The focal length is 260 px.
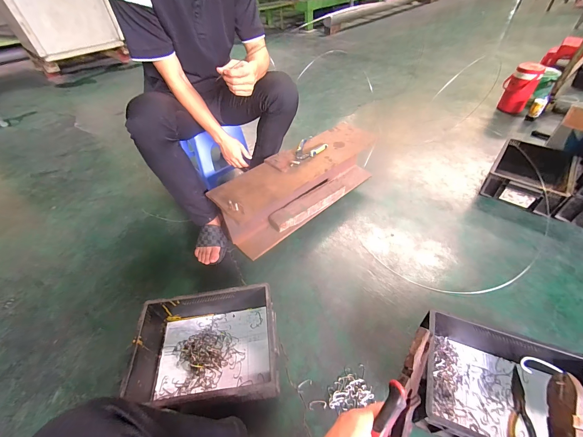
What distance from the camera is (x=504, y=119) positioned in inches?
64.90

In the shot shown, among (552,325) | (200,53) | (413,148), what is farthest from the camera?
(413,148)

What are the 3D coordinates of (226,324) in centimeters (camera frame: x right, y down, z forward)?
(-18.8, 30.6, 75.4)

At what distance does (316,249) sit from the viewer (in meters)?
0.942

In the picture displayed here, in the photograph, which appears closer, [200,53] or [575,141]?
[200,53]

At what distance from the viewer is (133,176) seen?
1328 mm

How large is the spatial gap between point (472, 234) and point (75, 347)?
1337 mm

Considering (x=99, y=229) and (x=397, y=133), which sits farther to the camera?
(x=397, y=133)

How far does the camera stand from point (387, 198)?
114.6 centimetres

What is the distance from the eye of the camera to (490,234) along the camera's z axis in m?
0.967

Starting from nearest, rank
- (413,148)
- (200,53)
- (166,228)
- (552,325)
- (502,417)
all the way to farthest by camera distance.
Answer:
(502,417), (552,325), (200,53), (166,228), (413,148)

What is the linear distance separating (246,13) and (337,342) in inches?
42.50

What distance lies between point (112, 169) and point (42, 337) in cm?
91.6

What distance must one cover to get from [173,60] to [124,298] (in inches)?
30.32

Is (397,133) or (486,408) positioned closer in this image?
(486,408)

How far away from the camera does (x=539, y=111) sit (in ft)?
4.886

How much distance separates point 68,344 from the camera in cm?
73.8

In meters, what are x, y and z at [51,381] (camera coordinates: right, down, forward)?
(-0.621, 0.422, 0.675)

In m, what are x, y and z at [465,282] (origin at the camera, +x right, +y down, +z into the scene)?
(0.549, 0.201, 0.820)

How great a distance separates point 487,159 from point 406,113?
64.6 centimetres

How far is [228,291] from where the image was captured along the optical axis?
0.710 m

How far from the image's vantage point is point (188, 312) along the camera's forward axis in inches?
29.70

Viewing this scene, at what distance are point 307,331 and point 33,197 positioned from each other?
1436 millimetres
